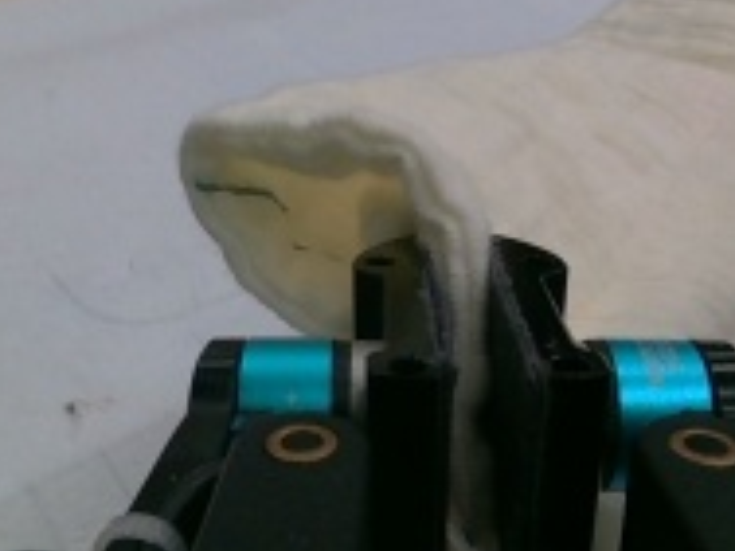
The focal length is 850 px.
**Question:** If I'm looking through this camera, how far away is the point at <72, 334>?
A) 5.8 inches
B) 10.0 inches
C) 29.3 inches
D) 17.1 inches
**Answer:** B) 10.0 inches

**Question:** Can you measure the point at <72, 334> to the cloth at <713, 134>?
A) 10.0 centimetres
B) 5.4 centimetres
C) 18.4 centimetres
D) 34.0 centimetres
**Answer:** C) 18.4 centimetres

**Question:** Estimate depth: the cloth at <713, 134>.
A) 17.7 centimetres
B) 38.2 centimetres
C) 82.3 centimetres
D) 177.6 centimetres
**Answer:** A) 17.7 centimetres

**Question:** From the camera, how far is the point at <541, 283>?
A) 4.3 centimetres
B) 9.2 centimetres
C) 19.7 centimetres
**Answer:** B) 9.2 centimetres

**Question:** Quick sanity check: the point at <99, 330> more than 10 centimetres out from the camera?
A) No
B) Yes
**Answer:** B) Yes

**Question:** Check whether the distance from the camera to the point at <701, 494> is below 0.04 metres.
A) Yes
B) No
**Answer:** B) No

